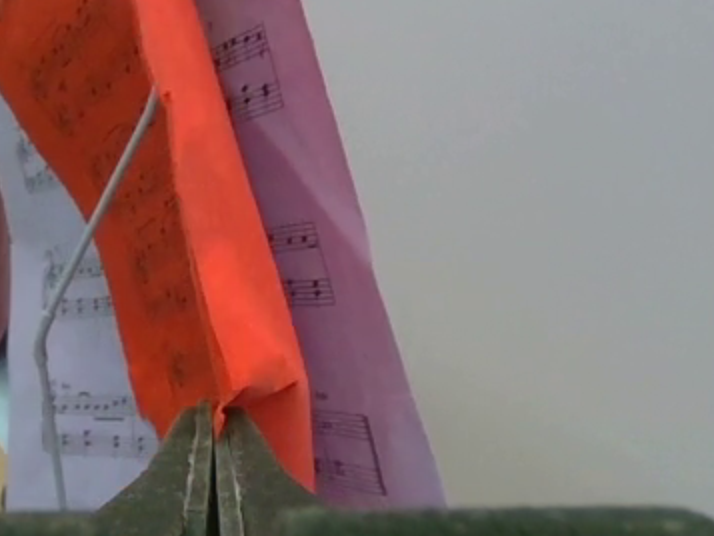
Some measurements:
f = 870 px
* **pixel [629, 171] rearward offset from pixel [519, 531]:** 22.5 inches
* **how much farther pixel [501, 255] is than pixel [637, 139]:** 4.5 inches
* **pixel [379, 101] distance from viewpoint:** 29.5 inches
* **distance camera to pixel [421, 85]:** 27.9 inches
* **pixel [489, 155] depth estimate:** 27.0 inches
